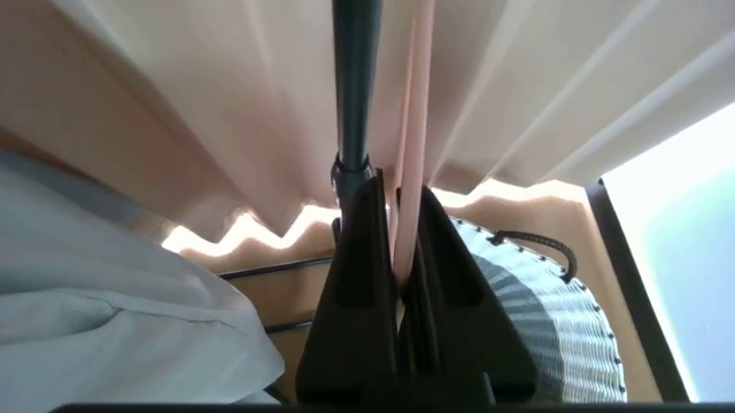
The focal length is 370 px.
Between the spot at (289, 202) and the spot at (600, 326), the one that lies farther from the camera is the spot at (289, 202).
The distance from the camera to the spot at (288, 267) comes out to 1.058 m.
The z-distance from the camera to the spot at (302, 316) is 1.031 m.
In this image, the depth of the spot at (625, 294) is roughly 1.084 m.
